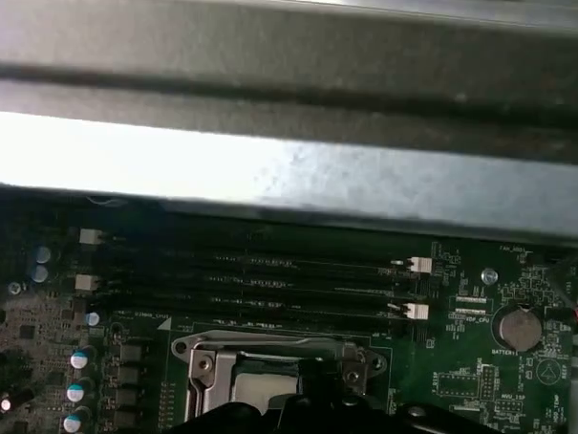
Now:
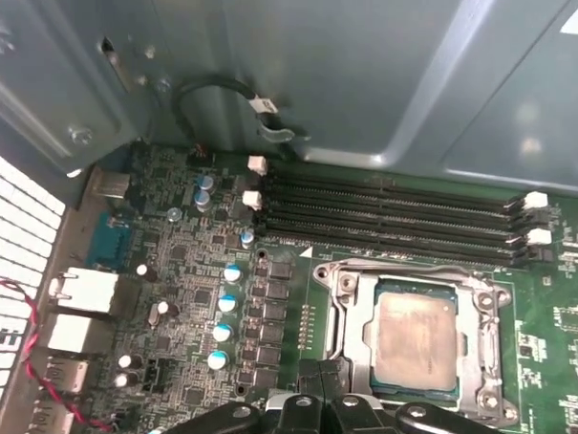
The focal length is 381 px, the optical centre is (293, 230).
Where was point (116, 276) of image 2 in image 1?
out of view
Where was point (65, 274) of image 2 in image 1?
out of view
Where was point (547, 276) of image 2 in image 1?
[432, 339]
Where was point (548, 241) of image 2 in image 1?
[425, 317]
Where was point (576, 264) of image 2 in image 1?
[467, 322]
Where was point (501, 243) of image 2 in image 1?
[381, 306]
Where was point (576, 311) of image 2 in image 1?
[457, 375]
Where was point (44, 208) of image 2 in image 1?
out of view
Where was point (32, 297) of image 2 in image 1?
out of view
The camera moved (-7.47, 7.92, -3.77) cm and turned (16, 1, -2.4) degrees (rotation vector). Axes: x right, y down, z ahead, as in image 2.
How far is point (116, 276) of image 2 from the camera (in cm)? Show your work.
In image 1: out of view, so can't triangulate
Depth by eye ≈ 16.2 cm
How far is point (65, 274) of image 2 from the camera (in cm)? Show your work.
In image 1: out of view, so can't triangulate
Depth by eye ≈ 16.1 cm
